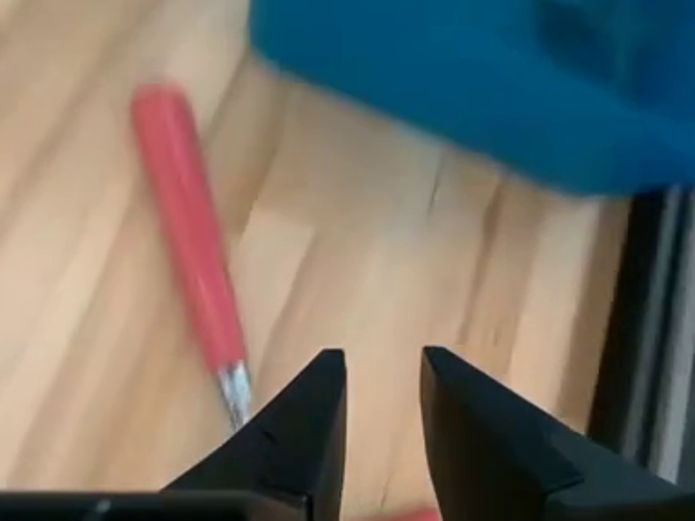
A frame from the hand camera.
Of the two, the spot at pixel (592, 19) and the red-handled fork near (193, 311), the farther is the spot at pixel (592, 19).
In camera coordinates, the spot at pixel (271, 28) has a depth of 7.7 inches.
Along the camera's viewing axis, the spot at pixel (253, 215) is 8.0 inches out.
